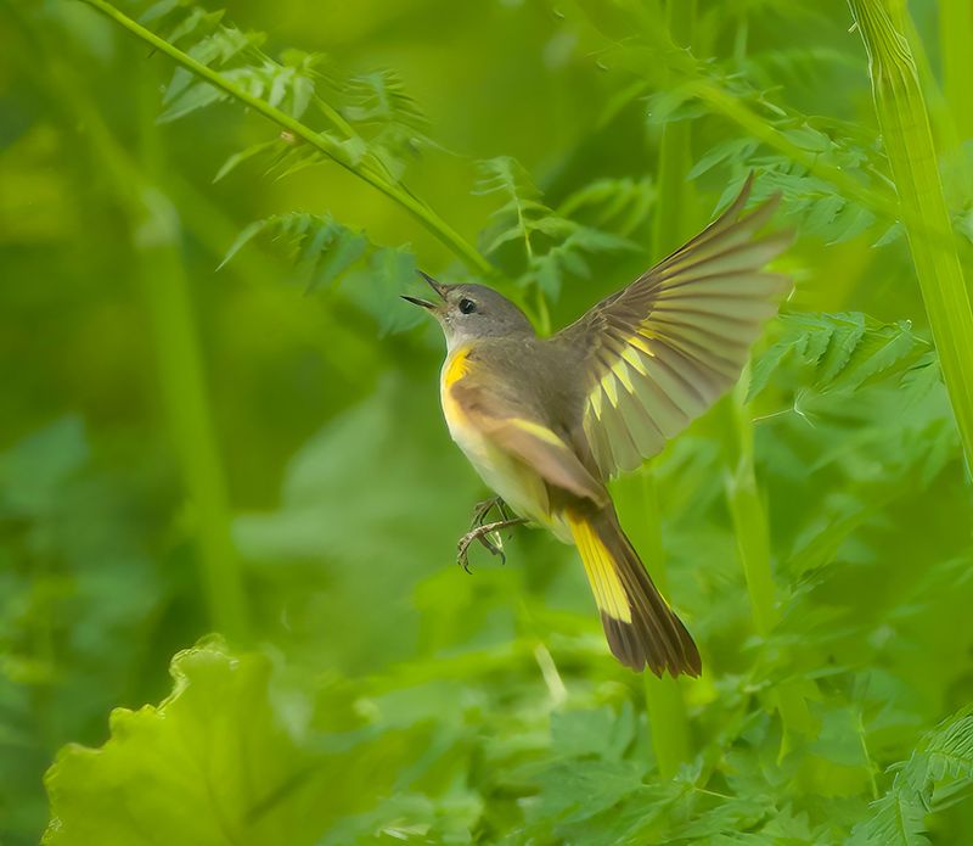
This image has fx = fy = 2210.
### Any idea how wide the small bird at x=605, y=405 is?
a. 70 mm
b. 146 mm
a

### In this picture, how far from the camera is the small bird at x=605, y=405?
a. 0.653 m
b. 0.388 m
b

